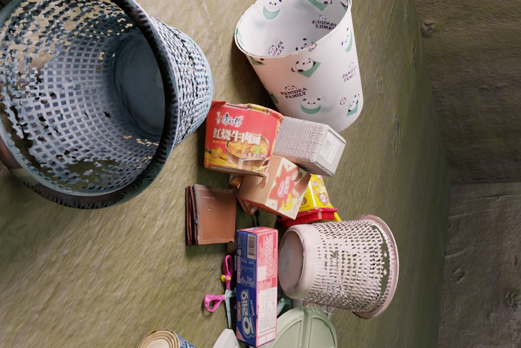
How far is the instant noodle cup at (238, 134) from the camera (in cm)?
79.9
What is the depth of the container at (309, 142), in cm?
88.6
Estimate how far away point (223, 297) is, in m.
0.827
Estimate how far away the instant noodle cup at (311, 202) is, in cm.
104.4
